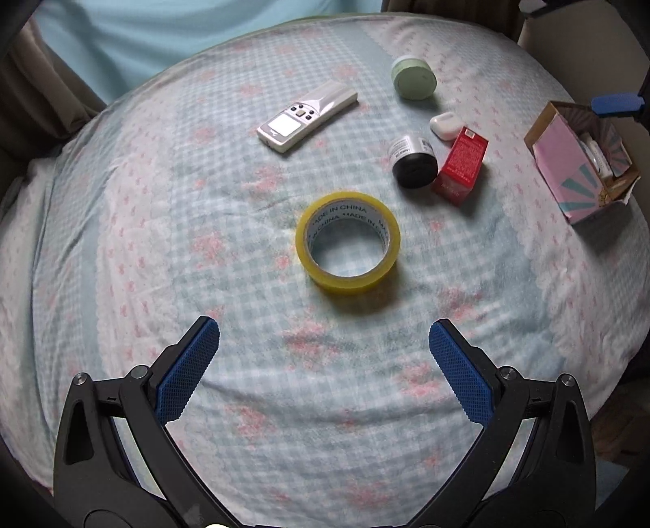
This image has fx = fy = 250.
So how far away from us is the blue checked sheet at pixel <203, 284> in this picture, in millimeters? No need to be exact. Digits only. 257
In this picture, how far from the camera is the white earbud case at pixel <446, 125>, in millimeters? No need to be exact. Digits only. 294
Could you estimate how far the spot at pixel <304, 374> is from the camera, in millimeters? No need to be exact. Digits only. 219
So which is further, the spot at pixel <212, 119> or the yellow tape roll at pixel <348, 242>? spot at pixel <212, 119>
I need the depth offset of the green-lidded jar at pixel <413, 76> relative to the small black-and-white jar at pixel <412, 160>, please. (in millimeters) No need to be exact. Digits only. 51
Which lies at the greater depth: the red box at pixel <460, 164> or the white remote at pixel <306, 116>? white remote
Quick one: depth of the spot at pixel <278, 218>, in millimeters? No need to be exact. Digits only. 279
Is distance camera to the spot at pixel <510, 204> smaller than 200 mm? No.
